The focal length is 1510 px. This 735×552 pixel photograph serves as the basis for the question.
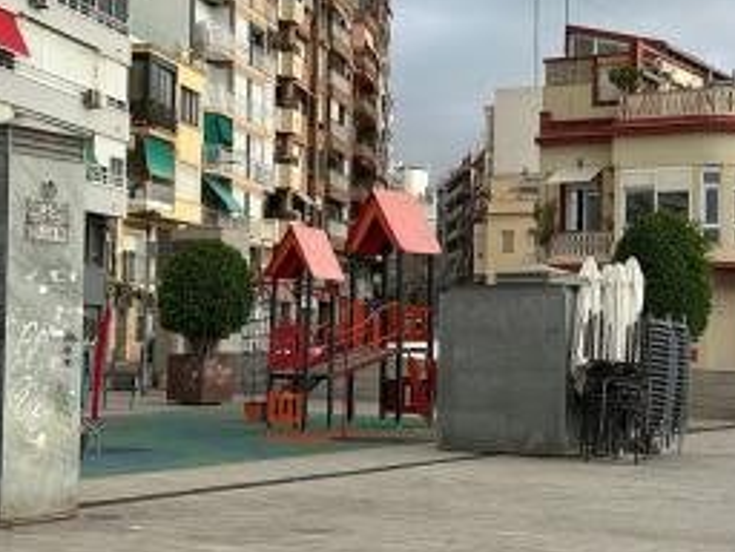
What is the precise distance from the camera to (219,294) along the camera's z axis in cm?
3826

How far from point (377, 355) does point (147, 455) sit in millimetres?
7839

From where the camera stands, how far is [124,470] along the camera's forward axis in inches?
741

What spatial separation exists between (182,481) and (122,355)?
41.6 meters

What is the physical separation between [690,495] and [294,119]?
63.2 m

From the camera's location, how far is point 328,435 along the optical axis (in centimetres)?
2584

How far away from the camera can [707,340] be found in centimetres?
4715

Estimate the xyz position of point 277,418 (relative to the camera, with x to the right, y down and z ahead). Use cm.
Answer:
(-168, 266, 2868)

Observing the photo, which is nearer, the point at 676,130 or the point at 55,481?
the point at 55,481

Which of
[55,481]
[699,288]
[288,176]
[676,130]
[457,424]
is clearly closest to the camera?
[55,481]

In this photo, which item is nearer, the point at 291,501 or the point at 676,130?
the point at 291,501

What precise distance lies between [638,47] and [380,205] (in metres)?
28.8

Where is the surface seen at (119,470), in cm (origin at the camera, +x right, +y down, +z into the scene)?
(-302, 236, 1883)

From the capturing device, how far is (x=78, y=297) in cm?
1284

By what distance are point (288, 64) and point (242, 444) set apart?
181 feet

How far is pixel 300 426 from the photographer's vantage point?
27.0 meters

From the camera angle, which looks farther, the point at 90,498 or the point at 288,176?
the point at 288,176

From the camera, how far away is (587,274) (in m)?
21.9

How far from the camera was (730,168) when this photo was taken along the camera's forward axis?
46.2 metres

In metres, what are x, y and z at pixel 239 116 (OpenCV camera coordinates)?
(-5.76, -7.24, 69.32)

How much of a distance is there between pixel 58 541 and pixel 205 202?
54.3 m

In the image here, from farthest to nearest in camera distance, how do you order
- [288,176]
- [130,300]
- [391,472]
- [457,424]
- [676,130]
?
[288,176]
[130,300]
[676,130]
[457,424]
[391,472]

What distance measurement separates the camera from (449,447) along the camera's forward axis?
22618mm
